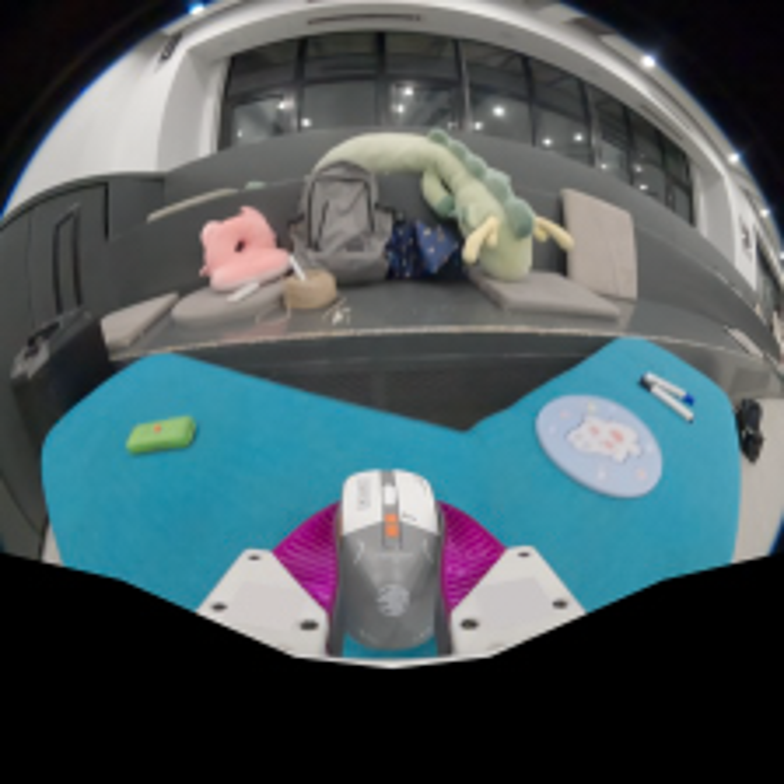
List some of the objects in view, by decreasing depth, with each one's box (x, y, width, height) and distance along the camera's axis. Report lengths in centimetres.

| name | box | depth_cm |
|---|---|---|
| gray cushion | [560, 189, 77, 112] | 101.3 |
| dark blue fabric bag | [385, 217, 77, 63] | 92.8 |
| pink neck pillow | [200, 206, 90, 84] | 92.4 |
| gray backpack | [290, 161, 102, 123] | 85.7 |
| gray cushion | [469, 266, 151, 52] | 83.6 |
| green dragon plush toy | [315, 130, 259, 150] | 76.0 |
| brown tape roll | [284, 270, 52, 38] | 74.8 |
| gray cushion | [172, 280, 112, 46] | 74.6 |
| round blue mouse pad | [536, 396, 126, 101] | 31.9 |
| green eraser | [126, 416, 70, 39] | 31.2 |

